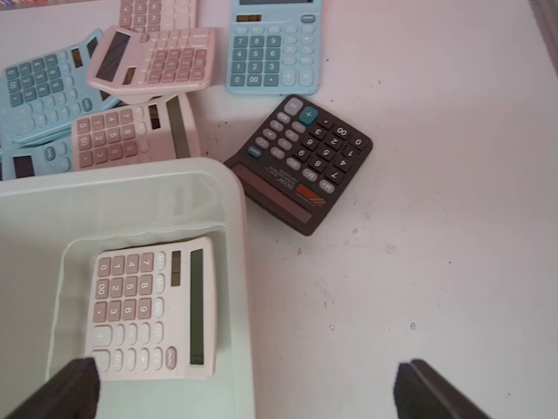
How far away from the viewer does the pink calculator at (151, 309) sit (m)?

0.299 meters

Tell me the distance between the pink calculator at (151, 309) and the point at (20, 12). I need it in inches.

20.2 inches

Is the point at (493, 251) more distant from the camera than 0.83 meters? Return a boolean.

false

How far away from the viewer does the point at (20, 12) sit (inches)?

18.1 inches

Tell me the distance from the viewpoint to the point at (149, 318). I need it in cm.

29.7 centimeters

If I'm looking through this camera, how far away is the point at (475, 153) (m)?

0.370 meters

